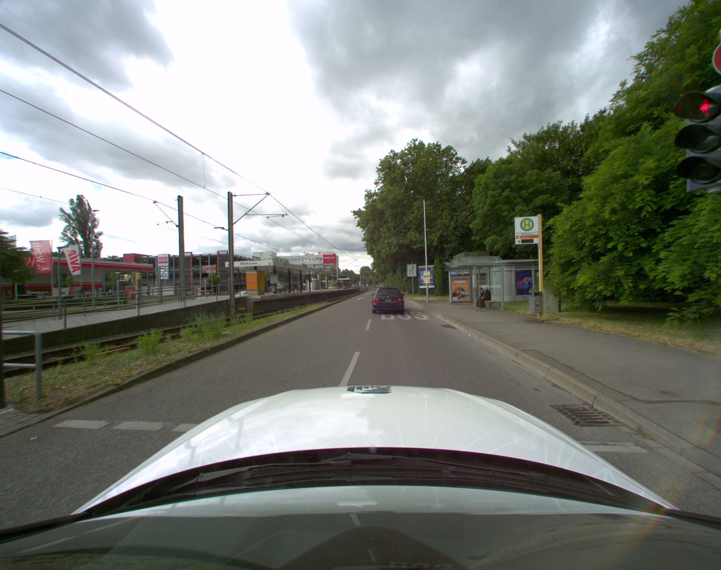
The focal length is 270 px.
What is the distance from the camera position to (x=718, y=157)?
2493 mm

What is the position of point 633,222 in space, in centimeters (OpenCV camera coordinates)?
(700, -157, 705)

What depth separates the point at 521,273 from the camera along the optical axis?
1873 centimetres

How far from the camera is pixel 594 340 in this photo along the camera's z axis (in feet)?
19.8

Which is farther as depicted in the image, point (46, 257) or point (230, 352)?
point (46, 257)

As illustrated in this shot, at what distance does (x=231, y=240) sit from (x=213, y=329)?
10153mm

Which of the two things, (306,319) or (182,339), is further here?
(306,319)

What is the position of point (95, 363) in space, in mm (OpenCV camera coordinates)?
(-5194, 1518, 5185)

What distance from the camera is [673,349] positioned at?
17.0 feet

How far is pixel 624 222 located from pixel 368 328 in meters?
7.88

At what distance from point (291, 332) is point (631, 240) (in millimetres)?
10043

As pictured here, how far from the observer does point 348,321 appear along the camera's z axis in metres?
11.9

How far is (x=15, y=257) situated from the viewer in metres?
21.2

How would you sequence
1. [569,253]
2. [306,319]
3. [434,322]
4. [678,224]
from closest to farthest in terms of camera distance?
[678,224] < [569,253] < [434,322] < [306,319]

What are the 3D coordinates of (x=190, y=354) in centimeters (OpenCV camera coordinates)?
(-361, 146, 558)

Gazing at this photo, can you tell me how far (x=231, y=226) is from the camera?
53.6 feet

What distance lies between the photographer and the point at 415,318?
40.9ft

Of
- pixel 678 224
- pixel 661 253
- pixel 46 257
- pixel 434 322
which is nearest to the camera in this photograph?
pixel 678 224

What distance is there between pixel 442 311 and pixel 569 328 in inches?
260

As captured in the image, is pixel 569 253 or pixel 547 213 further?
pixel 547 213

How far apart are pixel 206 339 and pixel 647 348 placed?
995cm

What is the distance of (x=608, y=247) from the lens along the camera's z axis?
7.23 m

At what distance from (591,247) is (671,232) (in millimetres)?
2483
